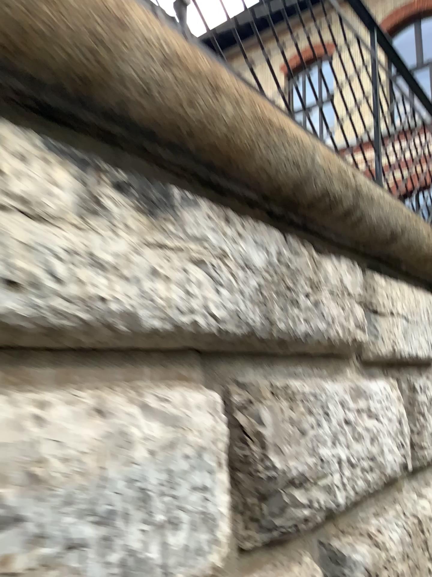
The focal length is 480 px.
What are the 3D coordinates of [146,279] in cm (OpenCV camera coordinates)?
(-12, 0, 86)

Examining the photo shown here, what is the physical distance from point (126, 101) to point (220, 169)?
0.35 meters

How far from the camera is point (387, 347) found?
5.72 feet

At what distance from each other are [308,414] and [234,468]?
1.02ft

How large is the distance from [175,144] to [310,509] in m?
0.91

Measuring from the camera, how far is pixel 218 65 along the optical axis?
972 mm

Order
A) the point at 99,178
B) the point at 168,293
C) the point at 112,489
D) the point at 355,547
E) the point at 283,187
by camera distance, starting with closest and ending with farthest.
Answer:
the point at 112,489
the point at 99,178
the point at 168,293
the point at 283,187
the point at 355,547

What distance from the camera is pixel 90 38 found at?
2.36 feet

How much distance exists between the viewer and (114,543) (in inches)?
28.4

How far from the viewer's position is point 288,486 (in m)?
1.12

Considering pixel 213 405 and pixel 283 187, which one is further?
pixel 283 187

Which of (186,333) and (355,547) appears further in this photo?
(355,547)

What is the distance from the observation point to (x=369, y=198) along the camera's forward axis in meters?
1.53

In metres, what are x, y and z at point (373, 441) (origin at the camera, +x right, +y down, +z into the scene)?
(0.50, 0.50, 1.51)

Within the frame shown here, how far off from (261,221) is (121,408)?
74 centimetres

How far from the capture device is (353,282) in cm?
161

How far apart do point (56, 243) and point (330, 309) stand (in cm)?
93

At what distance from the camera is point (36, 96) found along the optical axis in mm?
798

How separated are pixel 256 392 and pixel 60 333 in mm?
568

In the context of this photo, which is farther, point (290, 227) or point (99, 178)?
point (290, 227)

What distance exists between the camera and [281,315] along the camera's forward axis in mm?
1219

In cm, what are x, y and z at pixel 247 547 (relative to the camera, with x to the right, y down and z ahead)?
(7, 59, 107)

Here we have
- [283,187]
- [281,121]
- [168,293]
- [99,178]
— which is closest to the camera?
[99,178]
